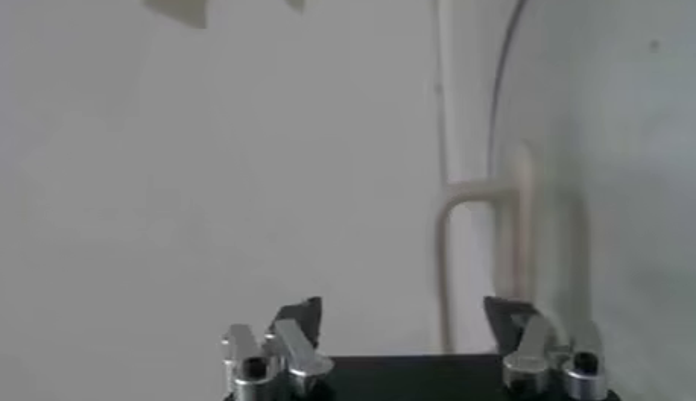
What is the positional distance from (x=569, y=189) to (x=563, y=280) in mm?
48

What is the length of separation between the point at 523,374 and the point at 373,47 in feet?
1.51

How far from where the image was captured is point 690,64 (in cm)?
14.1

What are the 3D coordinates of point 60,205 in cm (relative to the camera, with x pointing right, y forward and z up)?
(-33.0, 59.2, -0.6)

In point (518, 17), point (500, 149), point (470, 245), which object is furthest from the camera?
point (470, 245)

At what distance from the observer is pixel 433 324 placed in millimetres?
596

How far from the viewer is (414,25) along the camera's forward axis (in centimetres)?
54.7

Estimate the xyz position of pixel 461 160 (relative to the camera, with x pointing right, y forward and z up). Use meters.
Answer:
(0.112, 0.483, 0.039)

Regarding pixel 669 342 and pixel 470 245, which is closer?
pixel 669 342

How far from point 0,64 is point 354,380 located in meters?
0.60

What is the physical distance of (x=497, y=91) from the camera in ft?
1.04

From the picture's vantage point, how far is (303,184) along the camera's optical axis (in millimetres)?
579

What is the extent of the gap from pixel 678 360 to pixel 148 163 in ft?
1.80

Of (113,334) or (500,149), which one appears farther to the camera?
(113,334)

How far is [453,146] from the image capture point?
512mm

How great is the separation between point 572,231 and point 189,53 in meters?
0.47

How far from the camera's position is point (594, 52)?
0.19 metres

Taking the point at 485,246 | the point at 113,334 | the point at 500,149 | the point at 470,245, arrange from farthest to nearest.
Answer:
the point at 113,334 > the point at 470,245 > the point at 485,246 > the point at 500,149

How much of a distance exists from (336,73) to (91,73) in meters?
0.27

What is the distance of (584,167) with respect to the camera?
0.692 feet

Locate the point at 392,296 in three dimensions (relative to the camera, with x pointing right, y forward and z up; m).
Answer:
(0.054, 0.594, -0.114)

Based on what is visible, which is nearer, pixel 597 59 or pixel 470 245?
pixel 597 59

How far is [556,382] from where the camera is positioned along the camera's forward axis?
0.517 feet
